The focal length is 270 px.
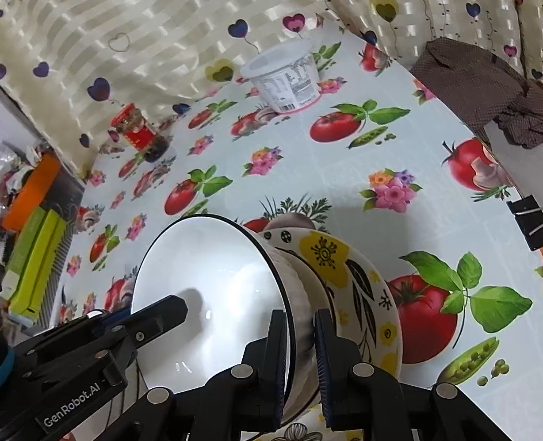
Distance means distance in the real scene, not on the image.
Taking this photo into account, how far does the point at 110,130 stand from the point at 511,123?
3.228ft

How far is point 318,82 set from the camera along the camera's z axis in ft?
1.243

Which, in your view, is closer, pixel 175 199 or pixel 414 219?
pixel 414 219

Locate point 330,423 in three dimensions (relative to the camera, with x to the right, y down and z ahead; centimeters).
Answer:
(1.5, 5.6, 5.9)

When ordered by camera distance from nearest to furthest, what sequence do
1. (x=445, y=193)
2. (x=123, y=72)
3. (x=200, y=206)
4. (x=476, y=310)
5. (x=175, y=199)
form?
(x=476, y=310), (x=445, y=193), (x=200, y=206), (x=175, y=199), (x=123, y=72)

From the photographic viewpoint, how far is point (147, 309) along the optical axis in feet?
0.458

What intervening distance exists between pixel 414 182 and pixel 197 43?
0.554 m

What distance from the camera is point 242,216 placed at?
1.024ft

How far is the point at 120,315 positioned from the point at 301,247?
0.450 ft

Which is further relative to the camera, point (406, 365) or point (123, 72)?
point (123, 72)

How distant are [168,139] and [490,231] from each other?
63.2 centimetres

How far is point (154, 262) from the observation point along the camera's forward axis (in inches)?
6.14

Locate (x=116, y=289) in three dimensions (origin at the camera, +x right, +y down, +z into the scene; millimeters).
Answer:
(-242, 100, 363)

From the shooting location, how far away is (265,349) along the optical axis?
0.089 meters

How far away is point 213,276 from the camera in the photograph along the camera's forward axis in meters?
0.162

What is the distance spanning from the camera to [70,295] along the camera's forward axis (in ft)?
1.485

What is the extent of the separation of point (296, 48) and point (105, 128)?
1.907 feet

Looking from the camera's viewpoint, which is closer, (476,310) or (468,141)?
(476,310)

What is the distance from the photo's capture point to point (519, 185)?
367 mm

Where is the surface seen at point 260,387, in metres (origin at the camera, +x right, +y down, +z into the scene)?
(-0.004, 0.050, 0.071)

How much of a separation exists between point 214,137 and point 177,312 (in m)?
0.380

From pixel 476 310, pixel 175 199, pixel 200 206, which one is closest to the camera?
pixel 476 310

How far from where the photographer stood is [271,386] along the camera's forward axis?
7.1 cm
